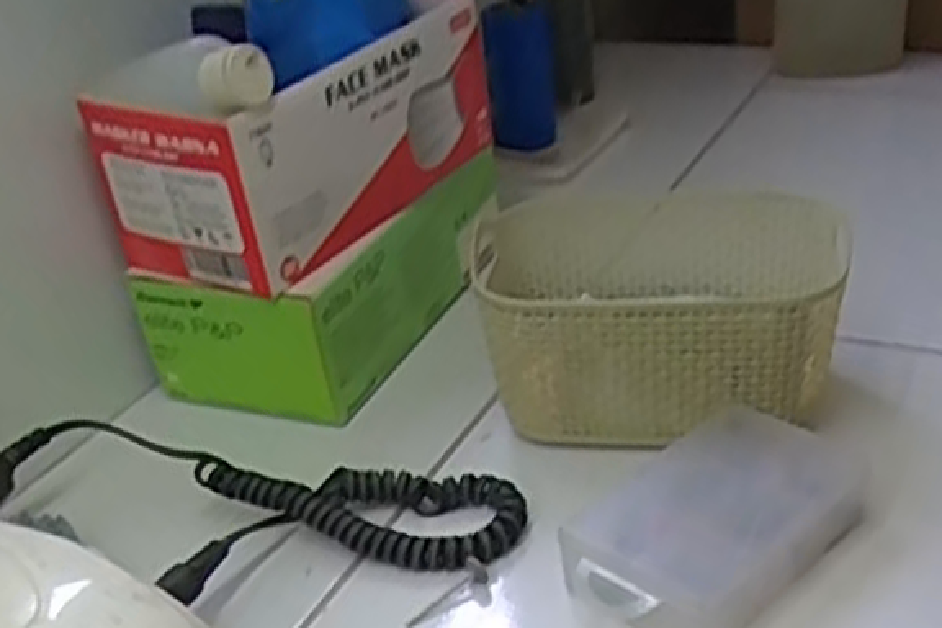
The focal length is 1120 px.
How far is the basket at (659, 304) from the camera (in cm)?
55.8
